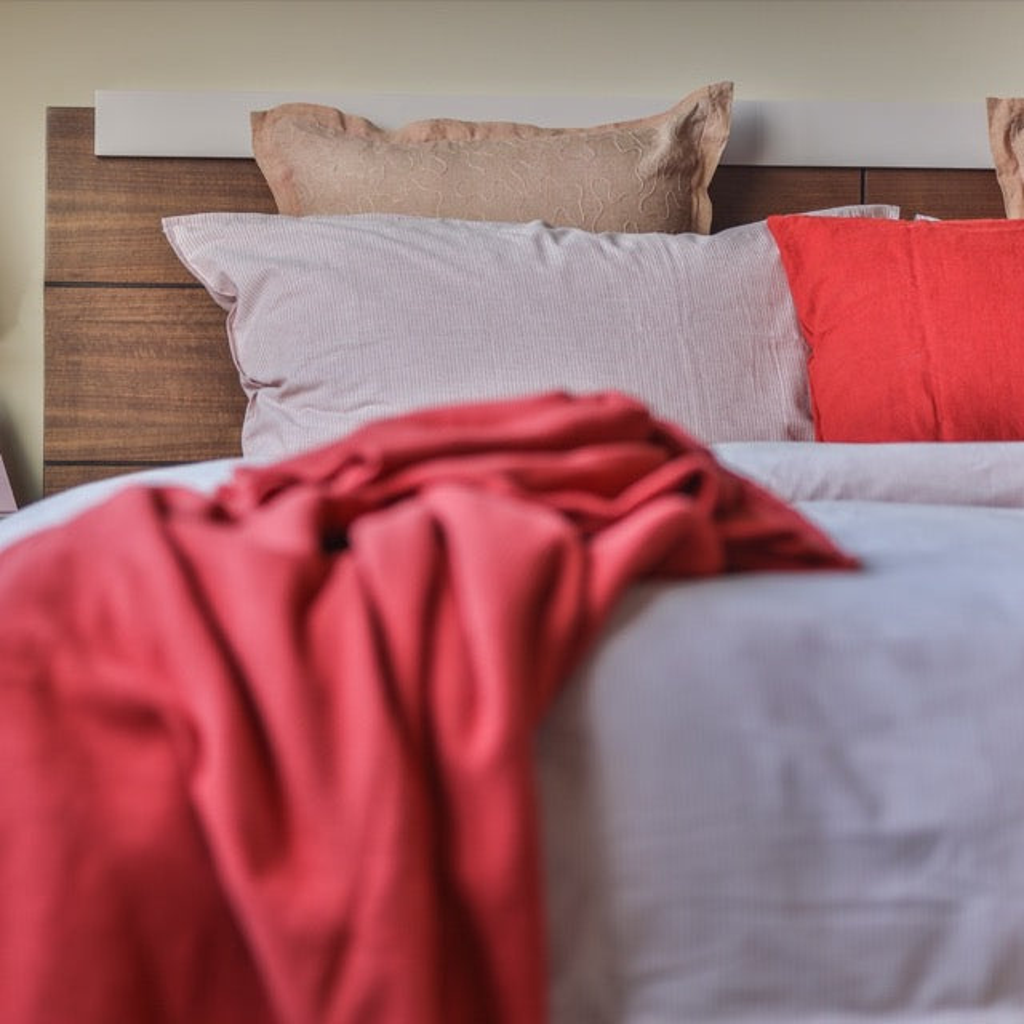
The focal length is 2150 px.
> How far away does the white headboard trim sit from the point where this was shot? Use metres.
2.68 metres
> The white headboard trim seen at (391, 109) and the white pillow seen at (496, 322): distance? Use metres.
0.49 metres
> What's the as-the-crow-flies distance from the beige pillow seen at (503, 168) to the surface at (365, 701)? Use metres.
1.19 metres
